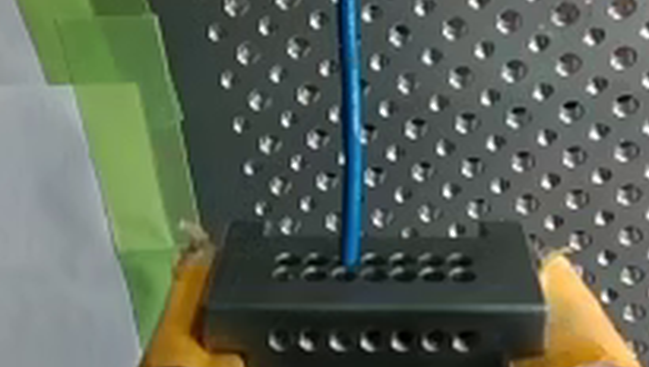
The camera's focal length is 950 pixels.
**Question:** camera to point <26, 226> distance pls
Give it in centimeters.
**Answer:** approximately 42.9 cm

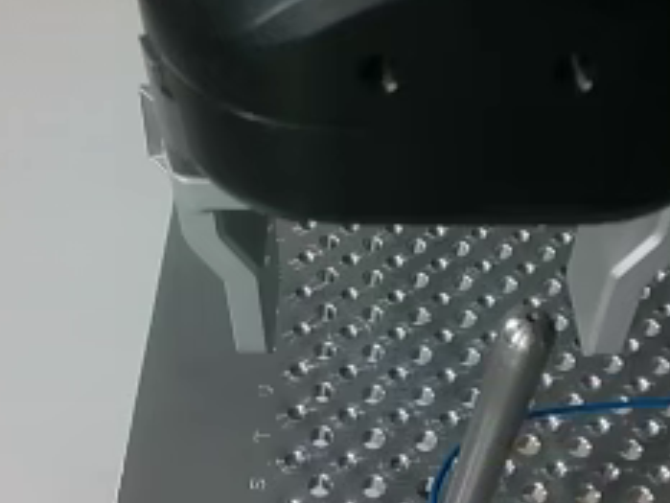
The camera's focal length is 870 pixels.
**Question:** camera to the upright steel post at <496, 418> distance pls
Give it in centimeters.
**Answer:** approximately 19.3 cm

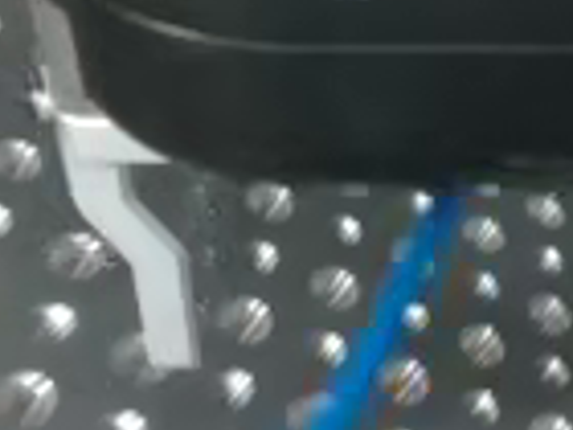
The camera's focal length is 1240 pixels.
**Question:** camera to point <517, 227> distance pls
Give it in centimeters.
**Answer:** approximately 24.0 cm

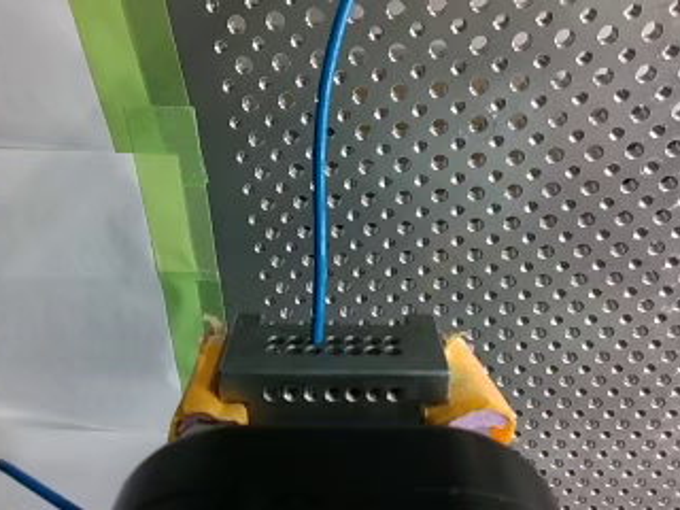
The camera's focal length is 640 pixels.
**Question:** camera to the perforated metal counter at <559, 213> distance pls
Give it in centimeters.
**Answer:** approximately 36.5 cm

